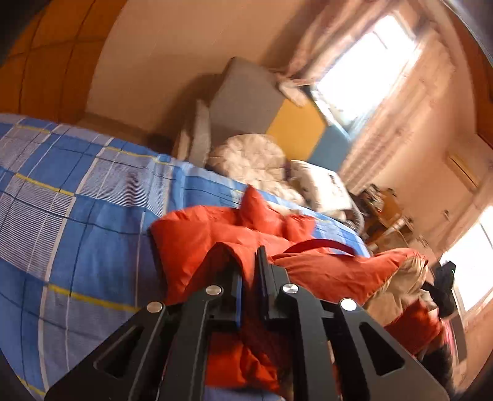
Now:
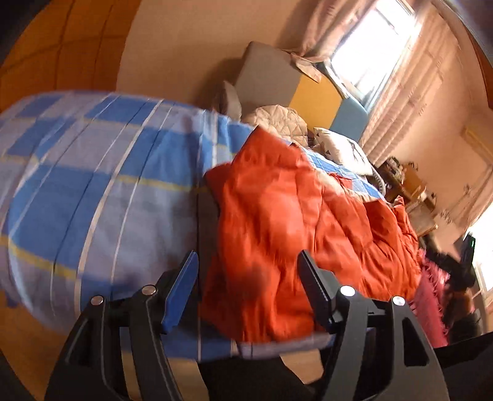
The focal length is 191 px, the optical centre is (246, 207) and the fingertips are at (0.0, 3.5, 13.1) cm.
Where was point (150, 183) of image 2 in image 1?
[82, 297]
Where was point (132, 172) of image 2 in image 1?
[63, 278]
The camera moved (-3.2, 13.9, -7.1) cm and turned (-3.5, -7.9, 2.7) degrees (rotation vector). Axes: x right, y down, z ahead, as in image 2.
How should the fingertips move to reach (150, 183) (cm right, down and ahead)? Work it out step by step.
Same point in image 1: (82, 297)
Lens distortion: too large to triangulate
Depth by eye ≈ 24.3 cm
Right of the camera ≈ -13.6 cm
Down from the camera ≈ -3.3 cm
From the fingertips = (right, down, depth) − fingertips = (-13.6, -3.3, 24.3) − (0.0, 3.5, 13.1) = (-13.6, -6.8, 11.2) cm
Between the fingers? no
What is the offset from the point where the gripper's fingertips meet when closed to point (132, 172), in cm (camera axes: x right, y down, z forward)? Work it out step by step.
Same point in image 1: (63, 278)
Lens distortion: too large to triangulate
Depth by eye ≈ 24.0 cm
Right of the camera ≈ -16.6 cm
Down from the camera ≈ -5.1 cm
From the fingertips = (right, down, depth) − fingertips = (-16.6, -5.1, 24.0) − (0.0, 3.5, 13.1) = (-16.6, -8.6, 10.9) cm
Between the fingers? no
